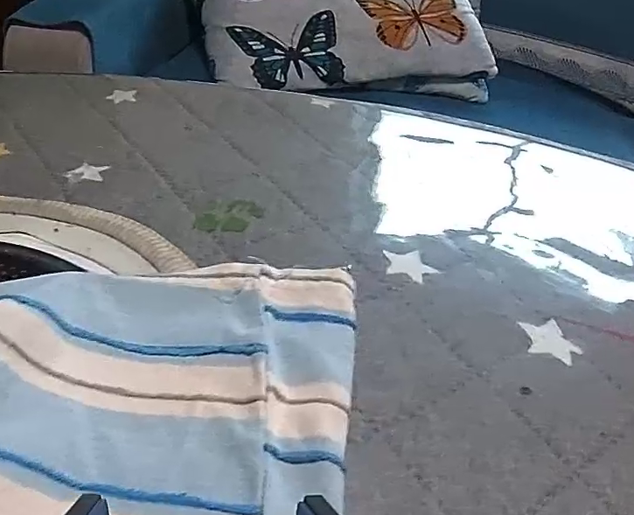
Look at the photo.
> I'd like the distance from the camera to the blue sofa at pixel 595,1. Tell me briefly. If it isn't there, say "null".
148.9cm, roughly.
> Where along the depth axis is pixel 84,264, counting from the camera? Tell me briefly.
I'd say 27.6cm.
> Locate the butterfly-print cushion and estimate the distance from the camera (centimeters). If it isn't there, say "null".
333,1, 131.2cm
